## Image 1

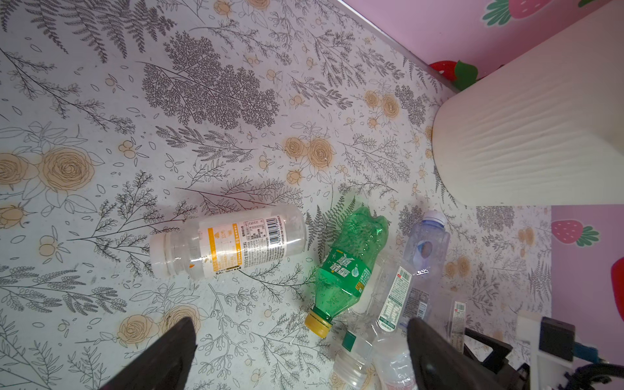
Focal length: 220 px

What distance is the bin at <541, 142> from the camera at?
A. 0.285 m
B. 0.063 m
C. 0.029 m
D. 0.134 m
A. 0.285 m
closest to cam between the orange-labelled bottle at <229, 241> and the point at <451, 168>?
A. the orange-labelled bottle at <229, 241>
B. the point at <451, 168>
A. the orange-labelled bottle at <229, 241>
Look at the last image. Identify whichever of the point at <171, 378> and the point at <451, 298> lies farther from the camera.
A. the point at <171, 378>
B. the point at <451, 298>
B. the point at <451, 298>
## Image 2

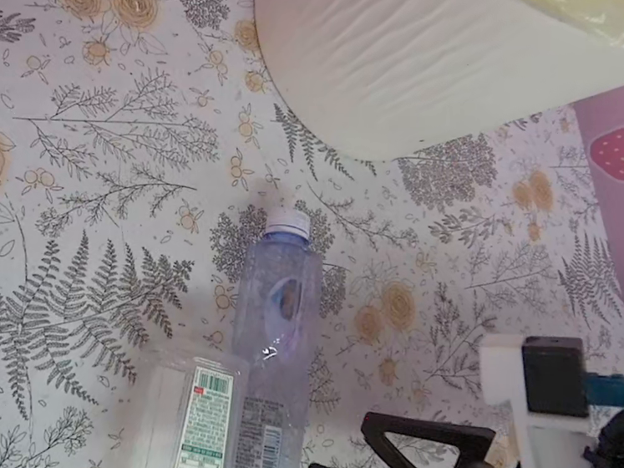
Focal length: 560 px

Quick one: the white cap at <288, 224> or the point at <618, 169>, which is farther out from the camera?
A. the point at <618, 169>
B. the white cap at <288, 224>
A. the point at <618, 169>
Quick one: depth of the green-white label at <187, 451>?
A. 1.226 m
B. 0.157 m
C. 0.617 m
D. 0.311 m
D. 0.311 m
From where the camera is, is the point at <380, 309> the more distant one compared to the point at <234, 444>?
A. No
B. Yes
B. Yes
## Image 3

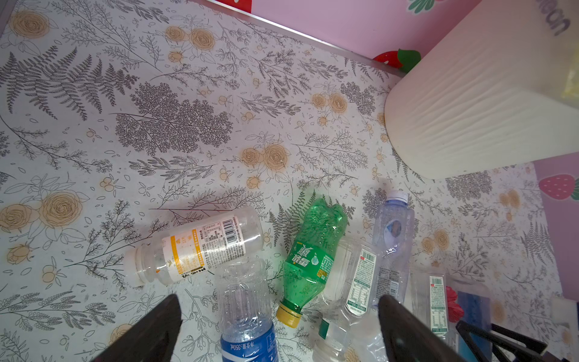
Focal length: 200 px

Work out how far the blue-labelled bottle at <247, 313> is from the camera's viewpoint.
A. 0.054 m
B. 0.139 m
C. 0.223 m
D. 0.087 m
C. 0.223 m
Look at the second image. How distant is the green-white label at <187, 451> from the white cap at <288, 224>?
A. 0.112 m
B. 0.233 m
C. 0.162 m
C. 0.162 m
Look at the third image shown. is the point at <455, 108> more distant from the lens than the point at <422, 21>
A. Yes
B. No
B. No
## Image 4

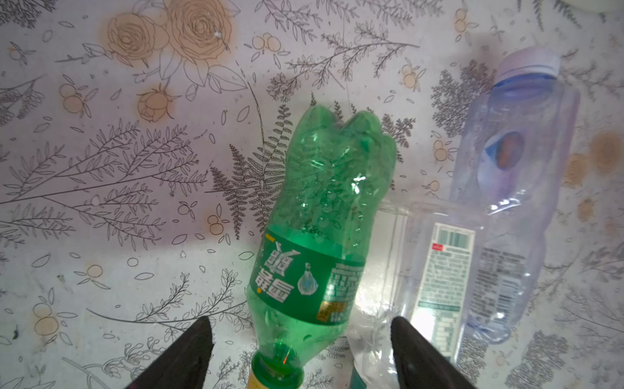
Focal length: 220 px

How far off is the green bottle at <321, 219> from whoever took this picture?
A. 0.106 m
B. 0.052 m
A. 0.106 m
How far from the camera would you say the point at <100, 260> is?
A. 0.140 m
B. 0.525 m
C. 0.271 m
A. 0.140 m
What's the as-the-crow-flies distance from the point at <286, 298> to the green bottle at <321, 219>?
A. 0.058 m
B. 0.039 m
B. 0.039 m
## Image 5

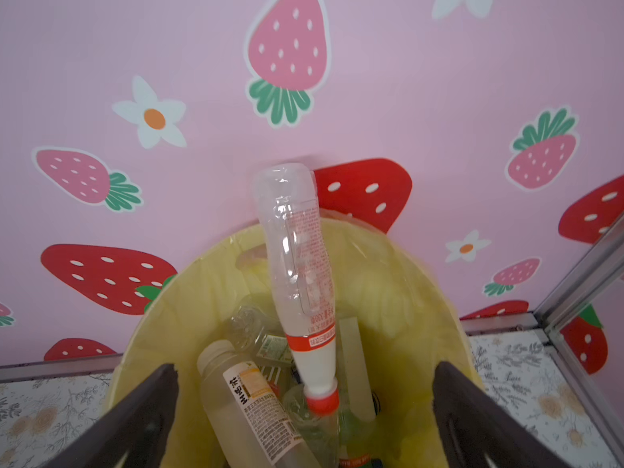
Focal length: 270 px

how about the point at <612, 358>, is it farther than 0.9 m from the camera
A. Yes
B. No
B. No
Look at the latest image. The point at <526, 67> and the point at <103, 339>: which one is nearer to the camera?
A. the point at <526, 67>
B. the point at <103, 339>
A. the point at <526, 67>
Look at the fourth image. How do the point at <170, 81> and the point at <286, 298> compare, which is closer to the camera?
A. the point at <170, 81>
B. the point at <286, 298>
B. the point at <286, 298>
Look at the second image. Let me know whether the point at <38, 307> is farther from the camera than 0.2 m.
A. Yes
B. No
A. Yes
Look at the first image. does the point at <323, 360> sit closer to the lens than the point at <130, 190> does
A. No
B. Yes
A. No
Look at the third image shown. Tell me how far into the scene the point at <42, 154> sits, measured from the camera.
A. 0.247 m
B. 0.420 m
A. 0.247 m
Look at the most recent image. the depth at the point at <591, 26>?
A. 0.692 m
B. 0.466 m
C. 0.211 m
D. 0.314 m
C. 0.211 m
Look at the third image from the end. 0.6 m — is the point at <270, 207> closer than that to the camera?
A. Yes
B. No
A. Yes
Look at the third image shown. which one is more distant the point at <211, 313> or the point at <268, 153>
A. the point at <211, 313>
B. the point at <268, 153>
B. the point at <268, 153>
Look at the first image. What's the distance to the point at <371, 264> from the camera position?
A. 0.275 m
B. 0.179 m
A. 0.275 m
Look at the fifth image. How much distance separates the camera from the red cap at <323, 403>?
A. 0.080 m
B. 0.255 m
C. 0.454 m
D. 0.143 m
B. 0.255 m
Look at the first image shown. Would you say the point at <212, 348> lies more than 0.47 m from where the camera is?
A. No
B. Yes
A. No
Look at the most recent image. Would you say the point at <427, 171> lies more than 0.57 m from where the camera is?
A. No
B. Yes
A. No
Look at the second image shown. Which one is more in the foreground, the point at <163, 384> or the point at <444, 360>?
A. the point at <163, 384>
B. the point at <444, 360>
A. the point at <163, 384>
